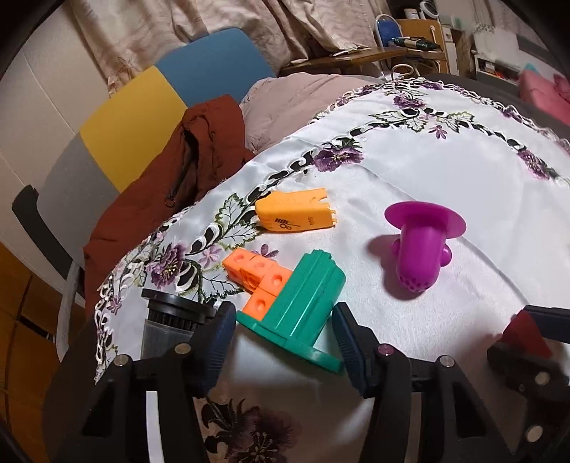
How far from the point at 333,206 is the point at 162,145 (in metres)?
0.715

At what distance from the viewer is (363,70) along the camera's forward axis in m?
0.619

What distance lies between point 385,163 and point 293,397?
22.7 cm

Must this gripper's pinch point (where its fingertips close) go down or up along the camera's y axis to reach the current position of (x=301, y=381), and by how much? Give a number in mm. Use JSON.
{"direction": "down", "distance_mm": 45}

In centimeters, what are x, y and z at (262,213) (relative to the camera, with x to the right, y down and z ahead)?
(-1.8, -3.1, 18.8)

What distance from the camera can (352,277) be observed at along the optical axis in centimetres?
14.7

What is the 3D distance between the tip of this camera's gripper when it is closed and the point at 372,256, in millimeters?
74

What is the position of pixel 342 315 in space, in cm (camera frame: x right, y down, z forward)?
(3.1, 3.4, 10.6)

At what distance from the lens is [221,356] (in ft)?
0.289

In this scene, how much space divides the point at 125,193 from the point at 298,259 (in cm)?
65.5

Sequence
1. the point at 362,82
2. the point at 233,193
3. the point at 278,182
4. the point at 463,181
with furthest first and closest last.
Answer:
the point at 362,82 → the point at 233,193 → the point at 278,182 → the point at 463,181

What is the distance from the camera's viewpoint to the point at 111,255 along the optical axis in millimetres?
438

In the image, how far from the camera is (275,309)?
11.7cm

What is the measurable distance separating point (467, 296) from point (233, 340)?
166 mm

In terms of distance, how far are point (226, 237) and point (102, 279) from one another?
1.779 ft

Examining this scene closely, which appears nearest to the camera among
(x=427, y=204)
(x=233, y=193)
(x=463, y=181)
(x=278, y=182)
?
(x=427, y=204)

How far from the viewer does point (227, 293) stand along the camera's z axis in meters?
0.176

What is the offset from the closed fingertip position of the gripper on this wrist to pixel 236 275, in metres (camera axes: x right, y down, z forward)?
(-0.036, -0.015, 0.035)

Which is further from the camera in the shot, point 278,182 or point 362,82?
point 362,82

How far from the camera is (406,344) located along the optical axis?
0.346ft

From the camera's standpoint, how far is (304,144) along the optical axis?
0.279m

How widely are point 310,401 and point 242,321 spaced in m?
0.063

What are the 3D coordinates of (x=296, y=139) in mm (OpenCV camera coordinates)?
(21, -162, 294)

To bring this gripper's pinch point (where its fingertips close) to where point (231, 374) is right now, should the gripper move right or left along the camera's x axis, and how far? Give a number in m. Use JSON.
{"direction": "left", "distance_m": 0.036}

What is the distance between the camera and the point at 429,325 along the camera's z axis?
0.345 ft

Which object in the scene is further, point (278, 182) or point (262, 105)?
point (262, 105)

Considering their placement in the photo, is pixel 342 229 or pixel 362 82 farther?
pixel 362 82
